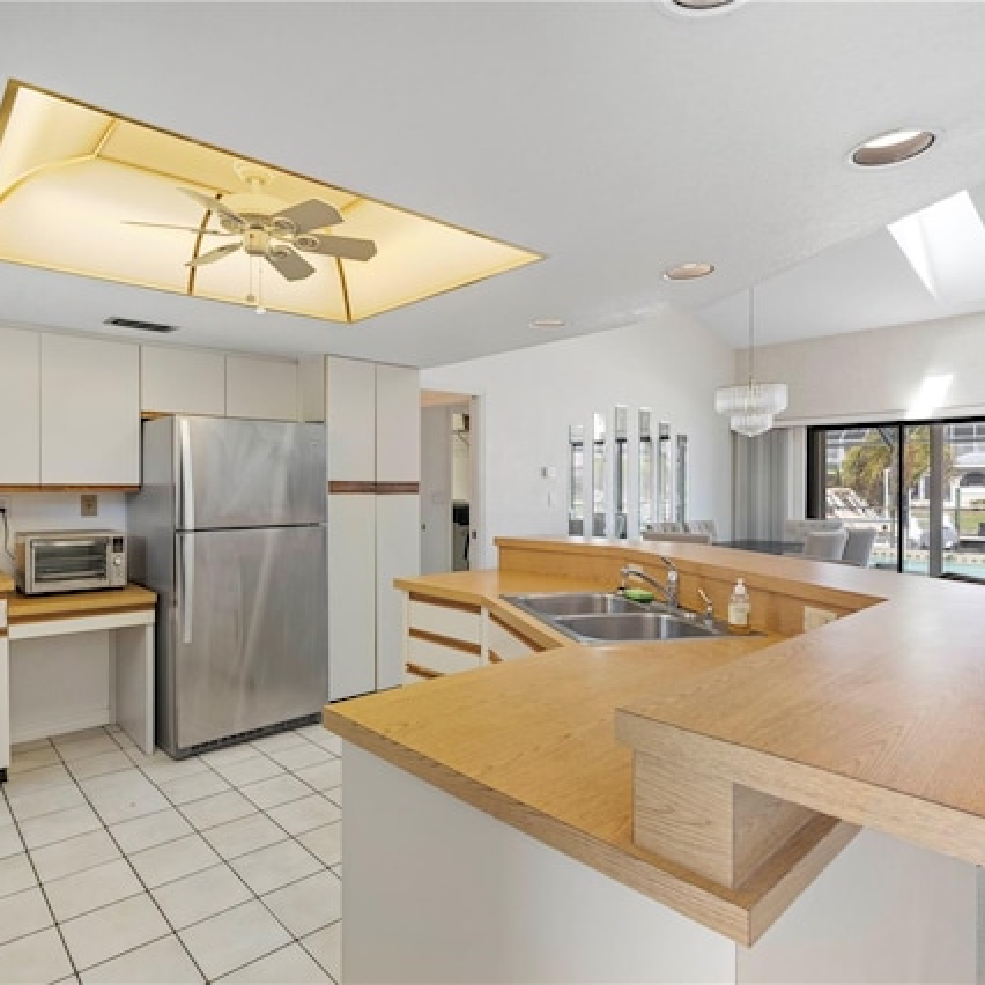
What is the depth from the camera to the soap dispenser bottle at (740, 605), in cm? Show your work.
Edges: (739, 578), (739, 631)
True span across the view ≈ 17.2 cm
Apparent span = 631 − 578 = 53 px
Focal length ≈ 680 px
Depth = focal length × true span / apparent span = 680 × 17.2 / 53 = 220.7 cm
